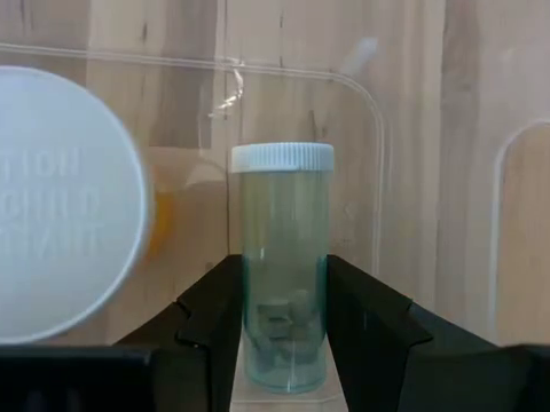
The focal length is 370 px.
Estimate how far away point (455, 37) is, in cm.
14.8
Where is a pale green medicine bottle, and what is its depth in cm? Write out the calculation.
Pixel: (285, 169)
Endpoints: (244, 268), (325, 268)
Span in pixels = 325 - 244 = 81 px
True span ≈ 2.1 cm
Distance from the camera = focal length × true span / span in pixels = 370 × 2.1 / 81 = 9.6 cm
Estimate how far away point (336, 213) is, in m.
0.14
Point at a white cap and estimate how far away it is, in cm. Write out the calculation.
Pixel: (267, 156)
Endpoints: (231, 157), (332, 156)
Span in pixels = √((332 - 231)² + (157 - 156)²) = 101 px
True span ≈ 2.6 cm
Distance from the camera = focal length × true span / span in pixels = 370 × 2.6 / 101 = 9.5 cm
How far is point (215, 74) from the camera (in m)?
0.14
